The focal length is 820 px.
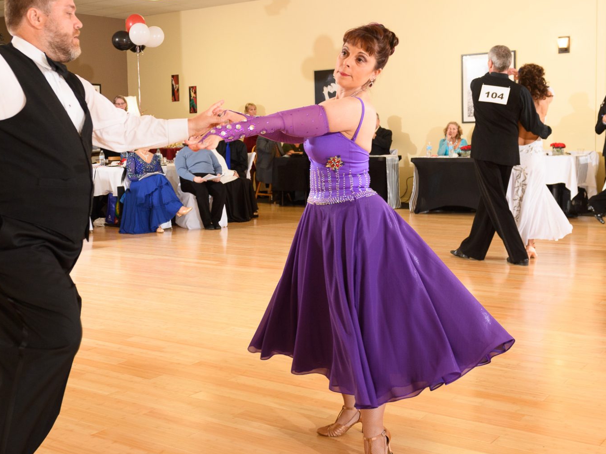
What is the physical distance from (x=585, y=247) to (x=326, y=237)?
5330mm

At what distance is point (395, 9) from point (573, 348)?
27.5ft

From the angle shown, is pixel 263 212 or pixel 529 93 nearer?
pixel 529 93

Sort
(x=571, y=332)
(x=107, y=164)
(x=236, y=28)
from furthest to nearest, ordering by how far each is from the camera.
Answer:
(x=236, y=28), (x=107, y=164), (x=571, y=332)

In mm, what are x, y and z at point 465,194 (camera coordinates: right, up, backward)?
(1966, 404, -10215)

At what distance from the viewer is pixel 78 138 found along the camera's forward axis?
2.19m

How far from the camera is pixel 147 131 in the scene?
99.2 inches

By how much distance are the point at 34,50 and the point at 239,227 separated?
727cm

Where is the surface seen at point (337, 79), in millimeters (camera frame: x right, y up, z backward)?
(110, 489, -2717)

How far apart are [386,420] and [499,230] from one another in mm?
3622

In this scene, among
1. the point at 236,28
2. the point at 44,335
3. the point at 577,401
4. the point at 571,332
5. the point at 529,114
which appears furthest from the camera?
the point at 236,28

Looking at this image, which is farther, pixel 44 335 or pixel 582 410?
pixel 582 410

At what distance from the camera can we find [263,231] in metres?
9.07

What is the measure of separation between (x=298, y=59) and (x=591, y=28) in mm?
4273

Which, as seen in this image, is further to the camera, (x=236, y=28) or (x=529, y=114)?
(x=236, y=28)

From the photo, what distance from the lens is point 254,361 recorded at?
397 centimetres

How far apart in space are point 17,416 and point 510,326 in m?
3.03

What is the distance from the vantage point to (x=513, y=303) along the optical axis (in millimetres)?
5133

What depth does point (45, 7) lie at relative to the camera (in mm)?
2196

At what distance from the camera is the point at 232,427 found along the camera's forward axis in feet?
10.0

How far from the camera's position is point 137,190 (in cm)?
896

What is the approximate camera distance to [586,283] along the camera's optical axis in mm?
5754

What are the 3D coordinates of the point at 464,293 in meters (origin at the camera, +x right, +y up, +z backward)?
(0.51, -0.21, -2.67)
